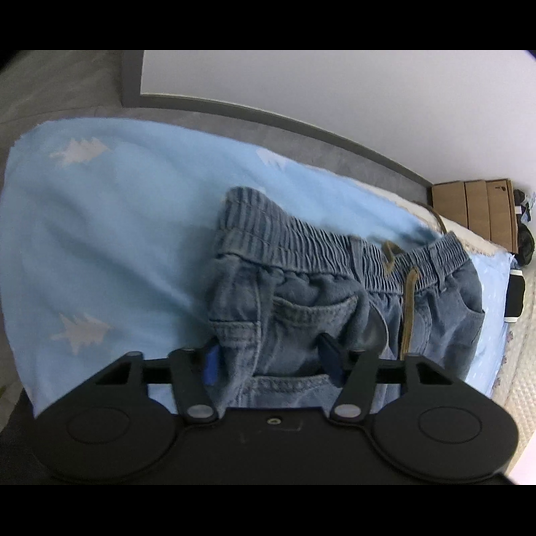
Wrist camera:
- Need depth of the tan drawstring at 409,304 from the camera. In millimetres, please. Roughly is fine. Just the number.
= 222
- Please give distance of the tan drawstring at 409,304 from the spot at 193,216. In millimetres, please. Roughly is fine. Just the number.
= 214
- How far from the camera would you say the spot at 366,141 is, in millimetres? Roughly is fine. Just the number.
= 877
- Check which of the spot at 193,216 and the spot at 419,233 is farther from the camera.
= spot at 419,233
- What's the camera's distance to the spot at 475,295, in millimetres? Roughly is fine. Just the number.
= 261
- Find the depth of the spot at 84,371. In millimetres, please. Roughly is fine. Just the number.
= 134
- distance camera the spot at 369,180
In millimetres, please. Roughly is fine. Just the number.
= 1043
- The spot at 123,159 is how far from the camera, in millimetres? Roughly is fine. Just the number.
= 139
